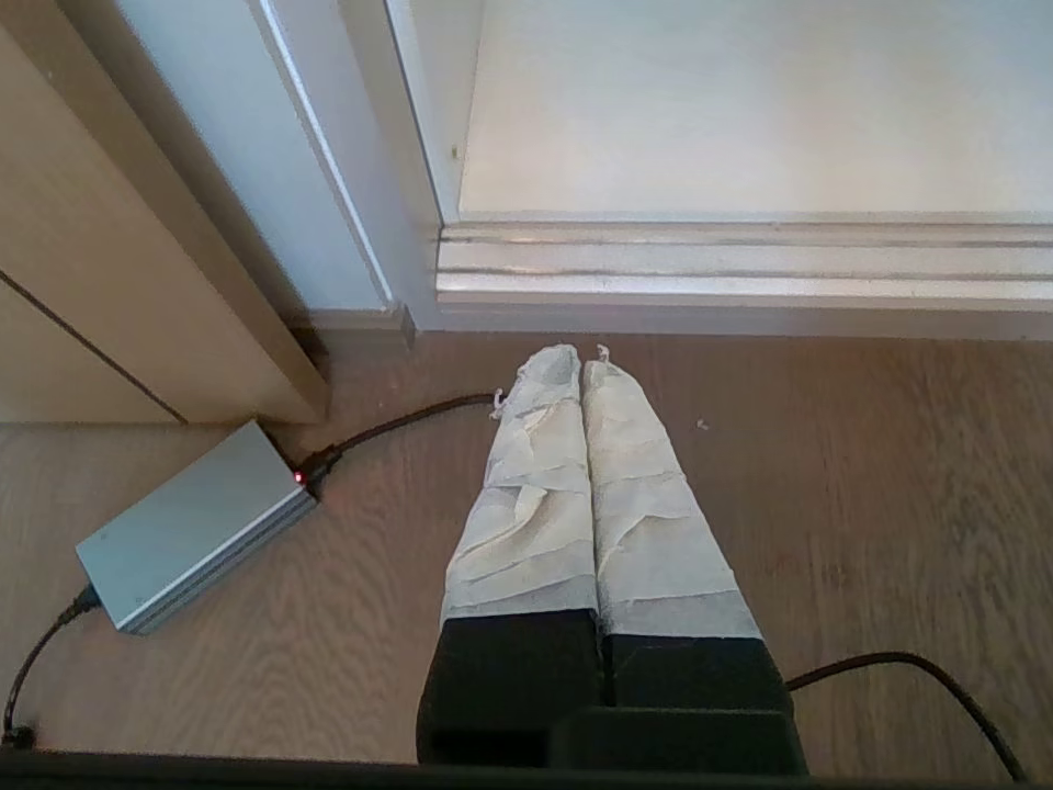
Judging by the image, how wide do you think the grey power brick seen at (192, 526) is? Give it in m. Around 0.108 metres
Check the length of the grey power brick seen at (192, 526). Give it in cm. Around 21.3 centimetres
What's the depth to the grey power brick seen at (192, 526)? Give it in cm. Around 69.3 centimetres
